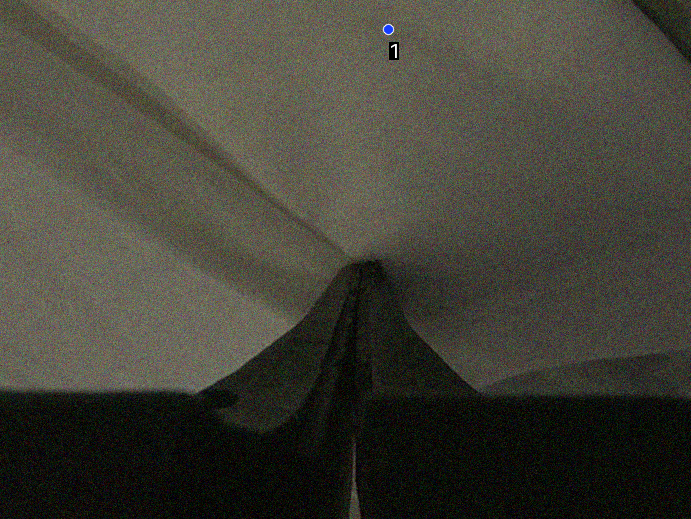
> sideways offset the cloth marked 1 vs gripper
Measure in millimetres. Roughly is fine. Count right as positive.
6
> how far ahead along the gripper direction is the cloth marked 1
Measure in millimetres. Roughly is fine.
9
